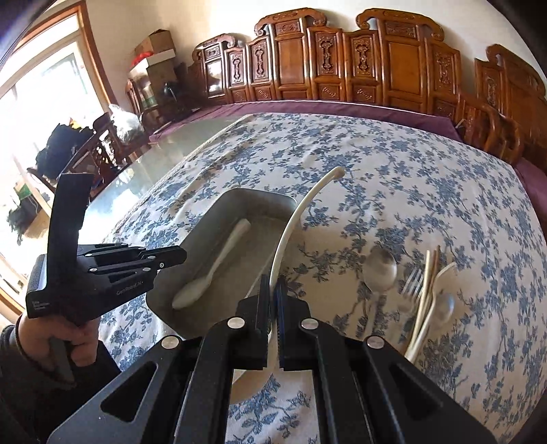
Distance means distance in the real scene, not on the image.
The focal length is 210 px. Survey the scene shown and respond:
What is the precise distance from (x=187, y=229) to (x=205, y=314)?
0.169 m

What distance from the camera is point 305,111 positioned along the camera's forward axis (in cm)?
96.0

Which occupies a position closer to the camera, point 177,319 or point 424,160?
point 177,319

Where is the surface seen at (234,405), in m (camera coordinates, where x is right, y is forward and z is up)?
(-0.039, 0.160, -0.182)

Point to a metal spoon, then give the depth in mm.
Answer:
(378, 270), 231 mm

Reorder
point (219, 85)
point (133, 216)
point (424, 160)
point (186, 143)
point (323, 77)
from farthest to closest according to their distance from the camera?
point (219, 85)
point (323, 77)
point (186, 143)
point (133, 216)
point (424, 160)

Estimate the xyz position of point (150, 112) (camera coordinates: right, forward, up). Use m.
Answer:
(-1.019, 1.350, 0.993)

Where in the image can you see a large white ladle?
[281,249]

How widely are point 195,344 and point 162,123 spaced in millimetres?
1923

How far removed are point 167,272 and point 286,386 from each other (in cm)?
19.1

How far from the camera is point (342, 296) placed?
0.222 meters

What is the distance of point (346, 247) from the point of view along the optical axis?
26.4 centimetres

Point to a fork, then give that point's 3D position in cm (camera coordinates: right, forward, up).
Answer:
[412, 280], at (17.1, 21.0, -6.1)

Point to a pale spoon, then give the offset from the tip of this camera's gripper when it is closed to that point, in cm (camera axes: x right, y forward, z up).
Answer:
(440, 307), offset (19.8, 4.7, -5.4)

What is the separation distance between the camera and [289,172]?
15.49 inches

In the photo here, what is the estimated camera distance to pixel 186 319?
0.234 m

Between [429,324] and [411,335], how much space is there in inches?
1.10

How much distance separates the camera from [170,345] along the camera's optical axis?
62 millimetres

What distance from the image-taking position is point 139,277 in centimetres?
14.2

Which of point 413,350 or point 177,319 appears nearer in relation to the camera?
point 413,350

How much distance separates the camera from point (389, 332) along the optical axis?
0.180 m
